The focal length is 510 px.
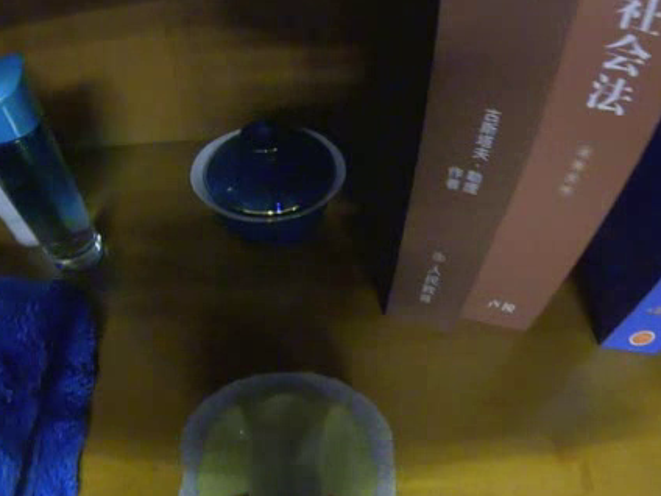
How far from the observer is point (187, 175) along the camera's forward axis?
31.4cm

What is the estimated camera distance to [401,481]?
18.9 cm

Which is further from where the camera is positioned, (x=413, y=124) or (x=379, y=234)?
(x=379, y=234)

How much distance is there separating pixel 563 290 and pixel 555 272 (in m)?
0.068

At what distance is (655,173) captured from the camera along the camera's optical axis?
0.191m

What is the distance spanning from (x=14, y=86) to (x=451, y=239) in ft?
0.607

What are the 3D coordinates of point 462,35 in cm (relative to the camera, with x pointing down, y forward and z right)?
(-6.6, 12.3, 3.6)

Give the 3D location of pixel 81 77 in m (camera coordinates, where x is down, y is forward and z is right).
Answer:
(-0.130, 0.284, -0.155)

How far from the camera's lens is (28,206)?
21.2 centimetres

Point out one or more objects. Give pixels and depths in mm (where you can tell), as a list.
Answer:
- books [605,74]: 125 mm
- pale greenish glass [287,459]
- dim wooden countertop [527,464]: 194 mm
- small dark blue lidded bowl [267,180]: 240 mm
- clear bottle [24,161]

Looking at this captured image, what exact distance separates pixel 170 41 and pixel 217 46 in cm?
2.8

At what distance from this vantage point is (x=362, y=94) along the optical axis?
0.308 metres

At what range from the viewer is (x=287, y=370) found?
0.736ft

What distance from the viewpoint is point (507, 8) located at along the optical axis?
0.376 ft

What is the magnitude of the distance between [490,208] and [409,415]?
10.8 centimetres

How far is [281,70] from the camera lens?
293mm

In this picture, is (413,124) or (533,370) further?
(533,370)

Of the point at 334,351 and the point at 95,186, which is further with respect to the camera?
the point at 95,186
